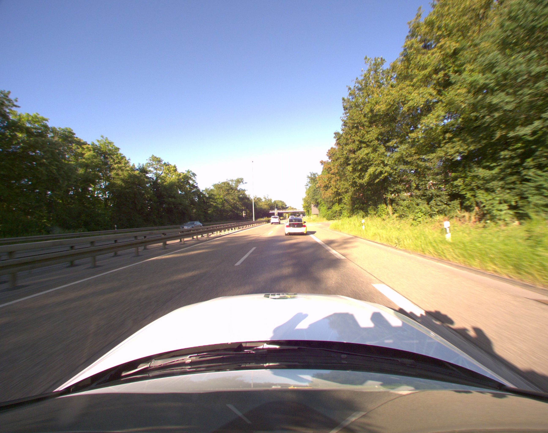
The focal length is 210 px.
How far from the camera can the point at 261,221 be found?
4529cm

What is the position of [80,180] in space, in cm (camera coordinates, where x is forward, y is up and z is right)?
(2331, 391, -2239)

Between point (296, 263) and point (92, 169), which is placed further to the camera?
point (92, 169)

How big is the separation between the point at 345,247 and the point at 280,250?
3353 mm

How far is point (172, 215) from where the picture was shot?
40300 mm

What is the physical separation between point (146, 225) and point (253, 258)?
33.7 meters

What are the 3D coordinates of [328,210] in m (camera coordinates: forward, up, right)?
(45.13, 0.94, 11.12)

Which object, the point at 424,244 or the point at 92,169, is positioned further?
the point at 92,169

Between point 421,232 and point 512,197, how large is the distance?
11.3 ft

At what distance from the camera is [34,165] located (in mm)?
18253

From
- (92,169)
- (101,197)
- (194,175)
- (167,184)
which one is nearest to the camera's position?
(92,169)

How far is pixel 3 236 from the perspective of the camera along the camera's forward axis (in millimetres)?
7647

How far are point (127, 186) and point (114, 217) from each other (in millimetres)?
4403

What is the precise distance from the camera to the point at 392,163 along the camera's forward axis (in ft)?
51.0

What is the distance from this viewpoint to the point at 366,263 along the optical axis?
21.7ft

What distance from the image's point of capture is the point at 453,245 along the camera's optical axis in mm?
6466

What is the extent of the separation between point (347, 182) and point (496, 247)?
1493 cm

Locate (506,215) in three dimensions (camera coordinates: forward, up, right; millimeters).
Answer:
(8067, -1, 9001)

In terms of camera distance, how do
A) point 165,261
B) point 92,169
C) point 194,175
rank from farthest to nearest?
point 194,175 > point 92,169 > point 165,261

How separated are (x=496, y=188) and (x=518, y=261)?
21.0ft

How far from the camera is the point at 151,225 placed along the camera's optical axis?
34.6 meters

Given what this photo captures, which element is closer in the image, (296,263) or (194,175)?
(296,263)

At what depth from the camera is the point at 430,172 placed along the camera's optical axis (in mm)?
12508
